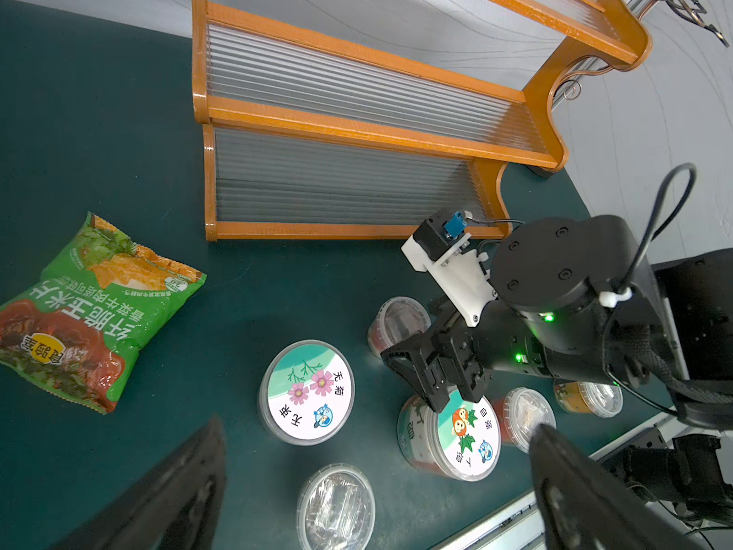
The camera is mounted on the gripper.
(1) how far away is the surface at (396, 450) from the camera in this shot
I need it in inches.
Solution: 14.6 inches.
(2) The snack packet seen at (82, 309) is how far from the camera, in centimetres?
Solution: 28.1 centimetres.
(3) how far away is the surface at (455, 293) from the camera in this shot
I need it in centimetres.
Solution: 25.8 centimetres.
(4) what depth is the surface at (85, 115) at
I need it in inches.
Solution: 15.4 inches.
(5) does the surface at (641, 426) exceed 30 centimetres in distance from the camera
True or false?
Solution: True.
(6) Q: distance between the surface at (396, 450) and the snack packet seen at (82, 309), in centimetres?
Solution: 34.2 centimetres.
